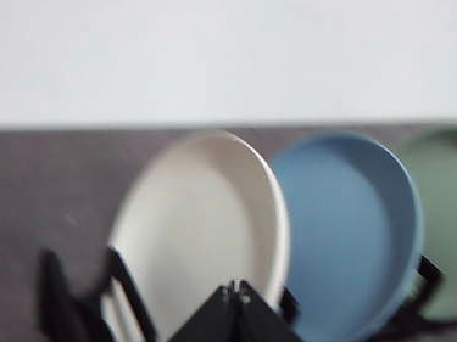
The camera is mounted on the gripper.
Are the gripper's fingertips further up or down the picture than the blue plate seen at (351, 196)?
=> down
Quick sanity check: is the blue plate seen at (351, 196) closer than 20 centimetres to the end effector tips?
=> no
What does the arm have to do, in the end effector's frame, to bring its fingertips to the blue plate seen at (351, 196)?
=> 10.3 centimetres right, 10.6 centimetres down and 33.9 centimetres forward
